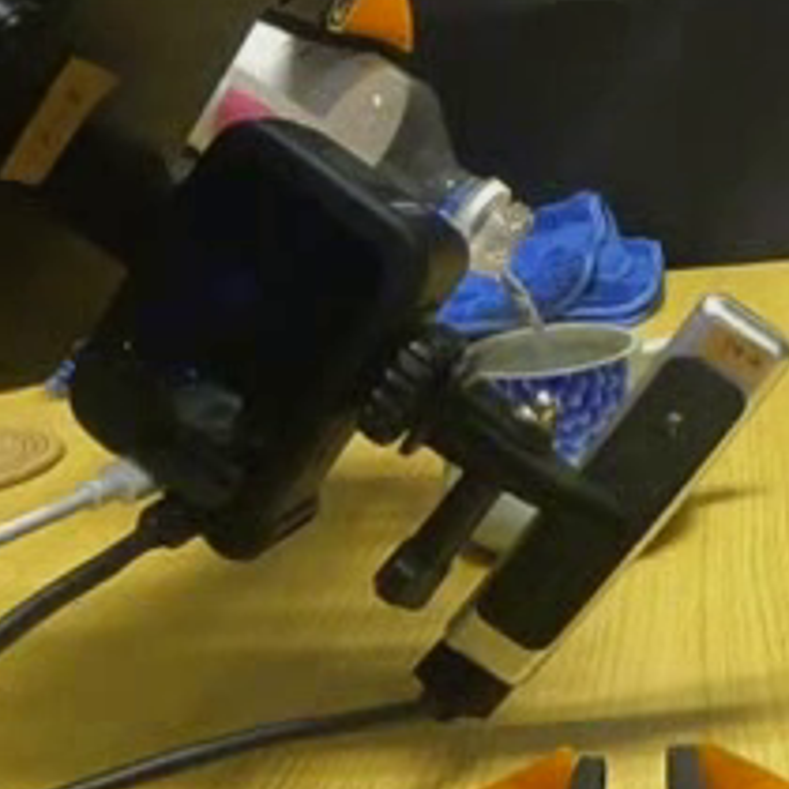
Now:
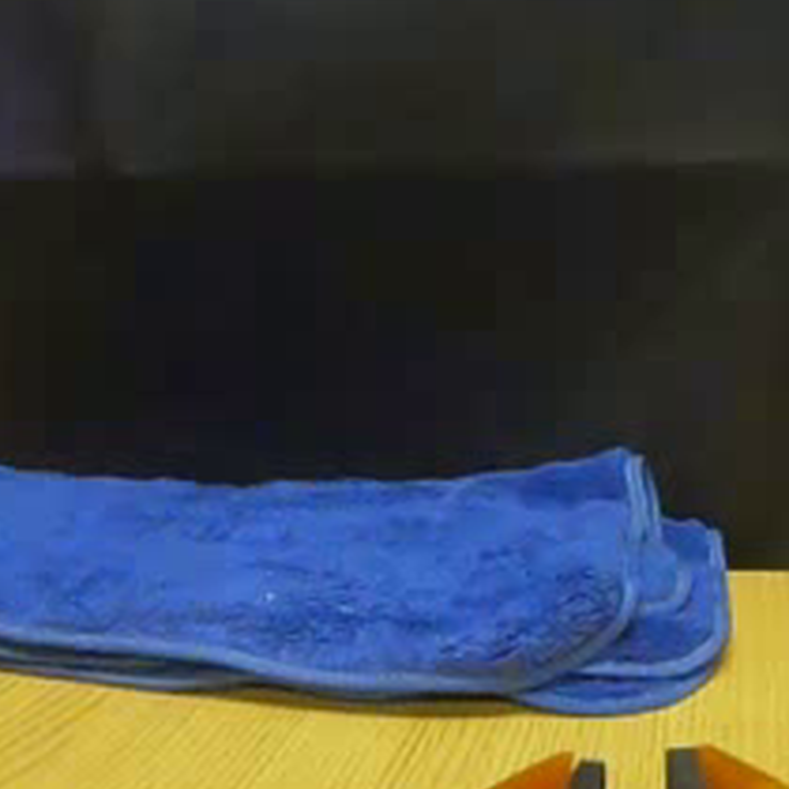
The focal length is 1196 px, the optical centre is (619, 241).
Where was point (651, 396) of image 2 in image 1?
[602, 152]
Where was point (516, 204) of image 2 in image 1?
[498, 38]
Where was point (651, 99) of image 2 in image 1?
out of view
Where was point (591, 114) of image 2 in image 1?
out of view
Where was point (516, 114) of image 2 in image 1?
out of view
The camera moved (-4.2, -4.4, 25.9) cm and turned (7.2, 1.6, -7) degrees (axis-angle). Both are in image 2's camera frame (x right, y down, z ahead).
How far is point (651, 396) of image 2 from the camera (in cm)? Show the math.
In image 1: (602, 152)
Lens distortion: too large to triangulate
Depth ≈ 49.4 cm
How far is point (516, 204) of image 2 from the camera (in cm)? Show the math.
In image 1: (498, 38)
Lens distortion: too large to triangulate
Depth ≈ 48.6 cm
